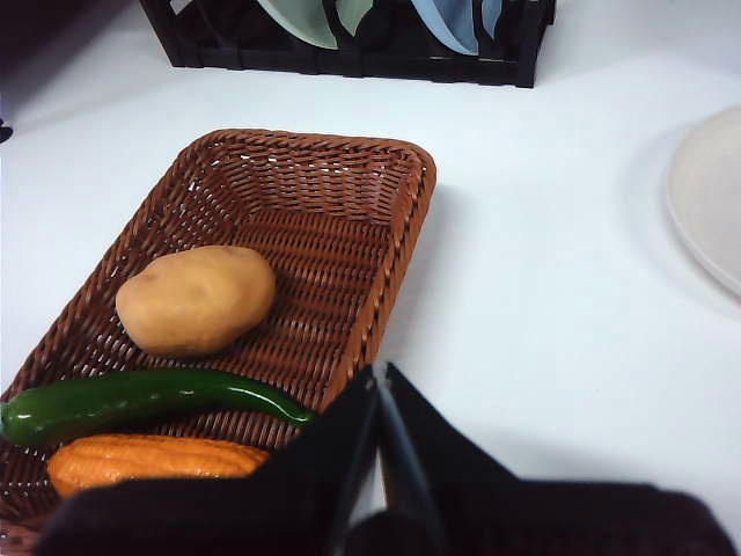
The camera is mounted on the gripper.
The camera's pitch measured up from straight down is 38°.
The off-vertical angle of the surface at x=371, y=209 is 18°.
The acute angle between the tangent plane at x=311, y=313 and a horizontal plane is 0°.
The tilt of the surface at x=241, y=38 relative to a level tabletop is 6°.
